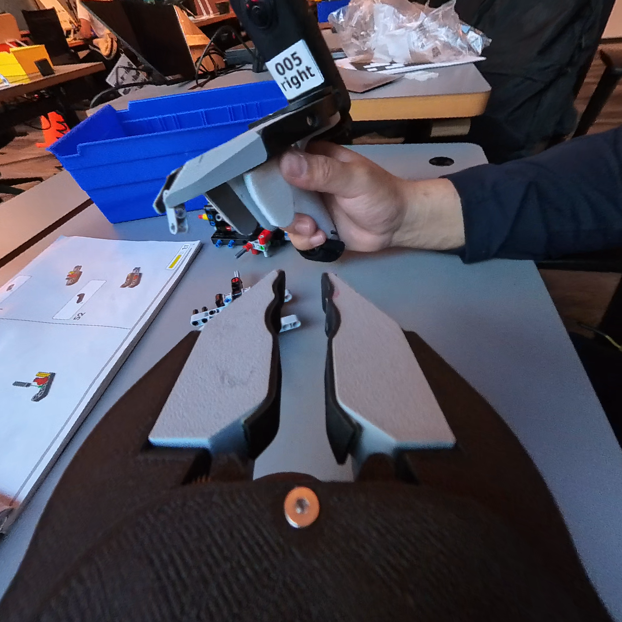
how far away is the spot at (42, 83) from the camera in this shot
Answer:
Roughly 137.0 cm.
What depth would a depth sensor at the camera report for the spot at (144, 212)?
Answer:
Roughly 38.8 cm.
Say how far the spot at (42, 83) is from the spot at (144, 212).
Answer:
Roughly 175.8 cm.
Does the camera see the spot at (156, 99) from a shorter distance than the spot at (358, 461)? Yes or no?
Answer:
No.
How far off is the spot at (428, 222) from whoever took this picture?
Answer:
Roughly 26.2 cm.
